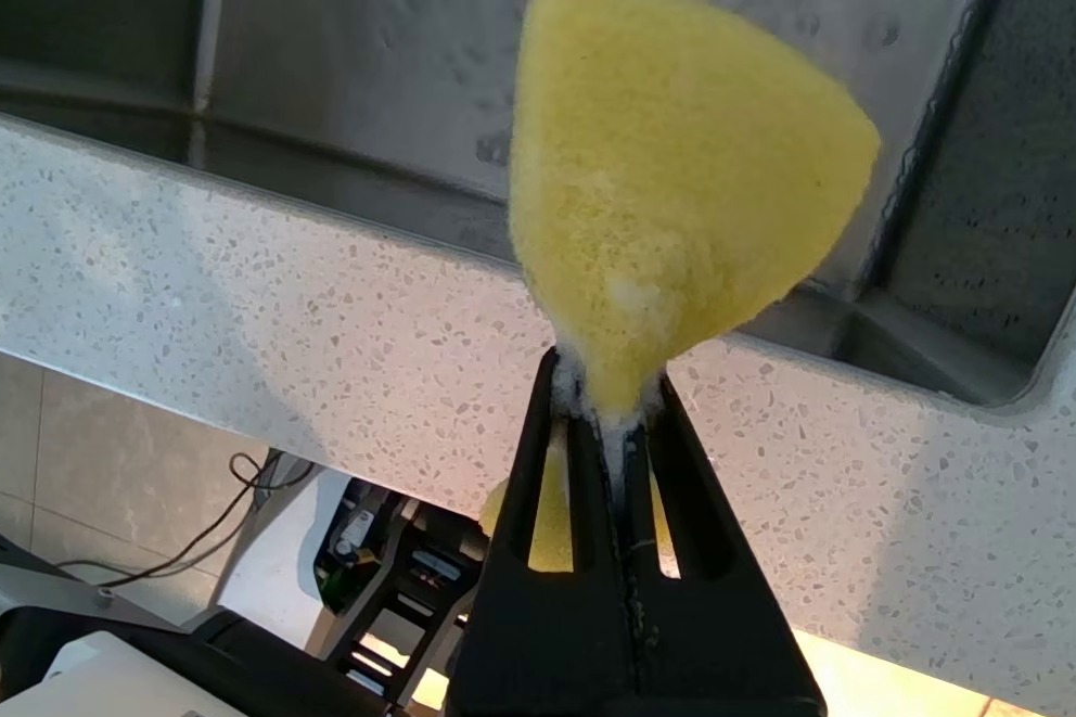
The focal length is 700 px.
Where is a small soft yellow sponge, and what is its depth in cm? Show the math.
Location: (696, 144)
Edge pixels: (519, 258), (787, 46)
Size in pixels = √((787 − 519)² + (258 − 46)²) = 342 px
Real size ≈ 5.2 cm
Depth = focal length × real size ÷ size in pixels = 700 × 5.2 ÷ 342 = 10.6 cm
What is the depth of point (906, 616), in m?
0.265
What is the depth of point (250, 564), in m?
1.097
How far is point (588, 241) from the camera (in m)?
0.104
